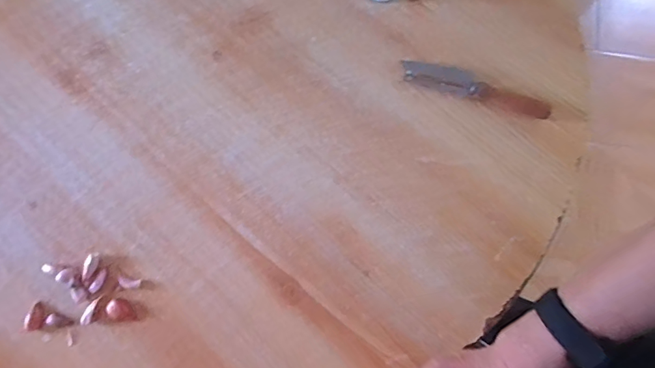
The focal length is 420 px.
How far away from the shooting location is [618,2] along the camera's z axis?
1.435 meters

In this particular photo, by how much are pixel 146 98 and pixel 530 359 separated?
0.526 m

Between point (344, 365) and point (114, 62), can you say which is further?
point (114, 62)

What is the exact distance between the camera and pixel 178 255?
20.12 inches

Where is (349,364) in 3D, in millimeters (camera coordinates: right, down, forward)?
(24, 201, 486)

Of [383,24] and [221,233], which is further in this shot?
[383,24]

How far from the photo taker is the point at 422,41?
57.9 cm

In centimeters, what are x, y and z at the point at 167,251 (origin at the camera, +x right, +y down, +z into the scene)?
(-19.5, 8.2, 51.2)

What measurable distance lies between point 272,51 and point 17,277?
42.8 cm

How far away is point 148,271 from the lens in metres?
0.505

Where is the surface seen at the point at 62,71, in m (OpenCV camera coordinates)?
(-0.369, -0.157, 0.564)

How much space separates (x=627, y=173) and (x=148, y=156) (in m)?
1.406

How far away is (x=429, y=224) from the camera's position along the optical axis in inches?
20.79

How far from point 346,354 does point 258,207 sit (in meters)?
0.197

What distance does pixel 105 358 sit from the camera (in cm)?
47.8

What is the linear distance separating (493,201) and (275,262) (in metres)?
0.283

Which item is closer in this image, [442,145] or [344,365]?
[344,365]

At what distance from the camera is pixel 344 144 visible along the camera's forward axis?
0.546 meters

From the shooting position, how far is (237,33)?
0.576 meters

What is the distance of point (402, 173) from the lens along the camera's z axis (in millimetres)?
537

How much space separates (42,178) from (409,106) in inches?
19.13
